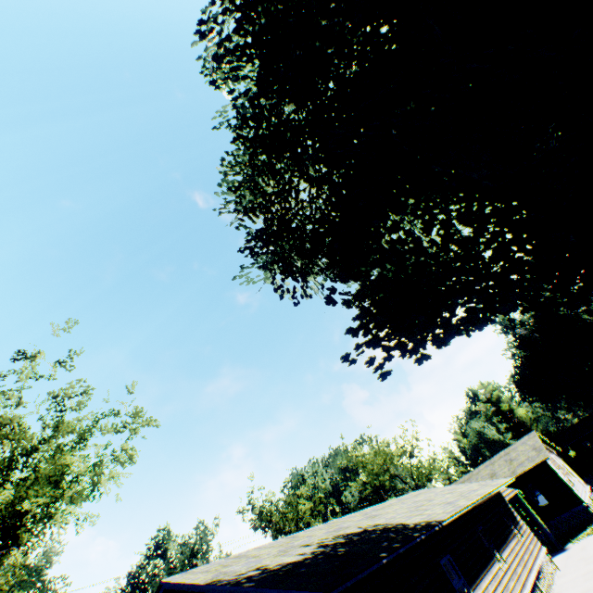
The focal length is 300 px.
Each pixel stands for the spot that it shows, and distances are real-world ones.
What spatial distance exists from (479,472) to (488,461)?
1.57 metres

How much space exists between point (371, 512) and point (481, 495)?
5610mm

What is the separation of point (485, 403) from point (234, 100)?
92.7 m

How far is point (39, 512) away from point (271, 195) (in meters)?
22.5

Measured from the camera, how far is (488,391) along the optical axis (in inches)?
3103

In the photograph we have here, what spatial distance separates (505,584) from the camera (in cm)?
1267

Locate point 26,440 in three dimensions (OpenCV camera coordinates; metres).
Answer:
(-12.39, 6.61, 13.60)

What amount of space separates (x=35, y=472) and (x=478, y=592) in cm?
1807

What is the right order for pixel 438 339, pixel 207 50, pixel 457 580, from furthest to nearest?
1. pixel 207 50
2. pixel 457 580
3. pixel 438 339

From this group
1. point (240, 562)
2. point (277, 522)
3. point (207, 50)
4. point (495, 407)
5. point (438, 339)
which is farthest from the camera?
point (495, 407)

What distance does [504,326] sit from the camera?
7181 centimetres

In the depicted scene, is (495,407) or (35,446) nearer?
(35,446)

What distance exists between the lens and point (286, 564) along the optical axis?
8.60 meters

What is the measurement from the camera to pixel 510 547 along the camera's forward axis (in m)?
15.5

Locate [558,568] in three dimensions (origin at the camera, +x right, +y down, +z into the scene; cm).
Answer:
(1534, 1594, 1738)

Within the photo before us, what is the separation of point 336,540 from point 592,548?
18.7 metres

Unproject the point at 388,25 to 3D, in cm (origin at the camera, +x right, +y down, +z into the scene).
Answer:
(338, -994, 1088)

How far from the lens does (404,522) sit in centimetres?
1166

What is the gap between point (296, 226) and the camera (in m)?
14.2

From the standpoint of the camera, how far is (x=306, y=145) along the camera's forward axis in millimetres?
14508

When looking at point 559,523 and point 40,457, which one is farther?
point 559,523

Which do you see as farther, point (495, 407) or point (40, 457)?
point (495, 407)

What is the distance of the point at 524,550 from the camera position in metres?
16.2
